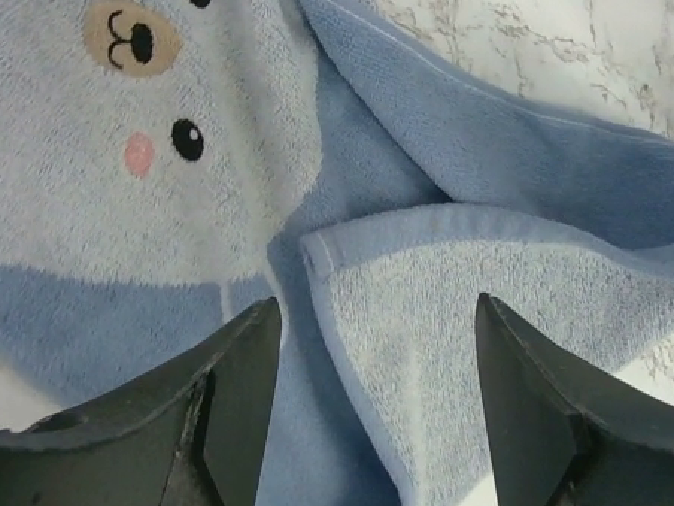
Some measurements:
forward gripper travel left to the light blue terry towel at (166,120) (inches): 3.1
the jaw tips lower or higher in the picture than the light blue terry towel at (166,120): lower
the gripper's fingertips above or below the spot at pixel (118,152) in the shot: below
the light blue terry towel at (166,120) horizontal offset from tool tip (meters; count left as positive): +0.073
